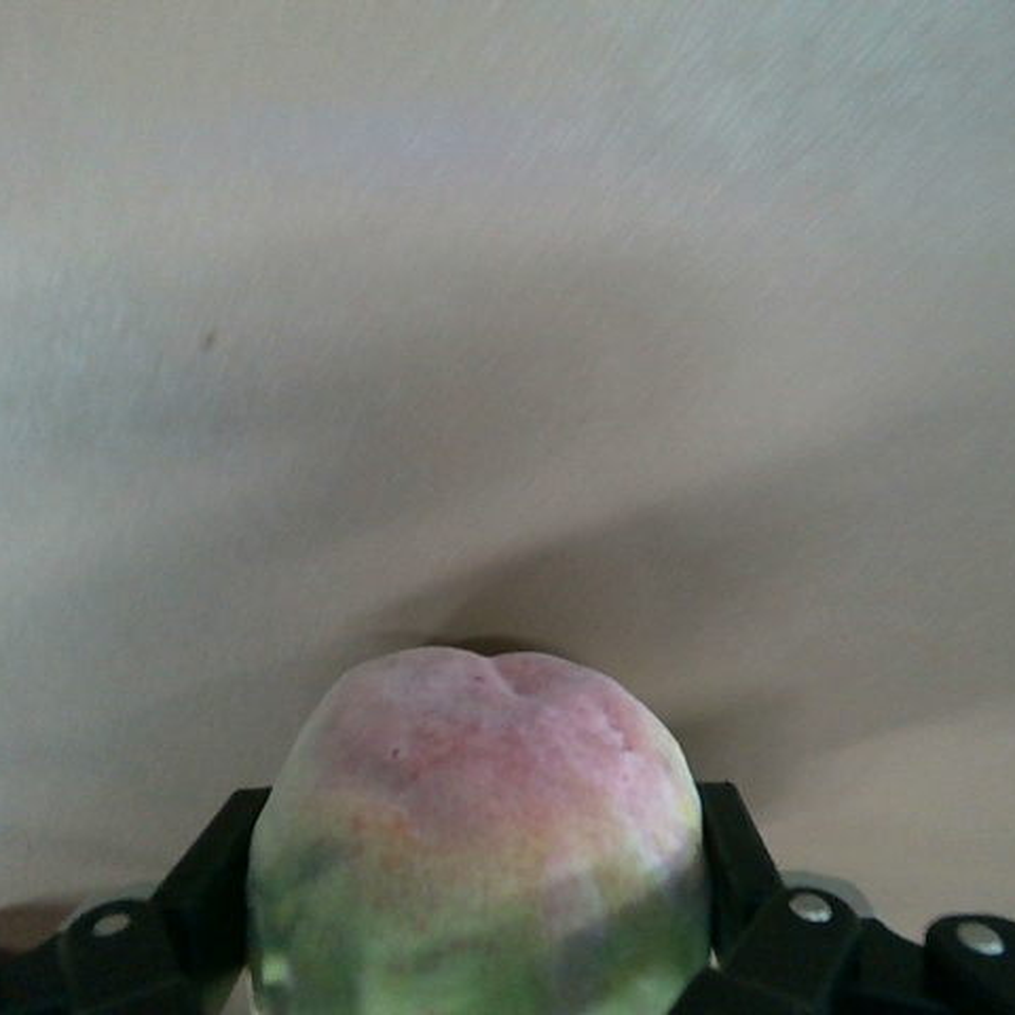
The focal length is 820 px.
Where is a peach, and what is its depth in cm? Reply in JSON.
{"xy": [476, 840], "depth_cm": 11.7}
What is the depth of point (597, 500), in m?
0.156
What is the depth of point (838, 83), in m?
0.132
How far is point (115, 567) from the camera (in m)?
0.162
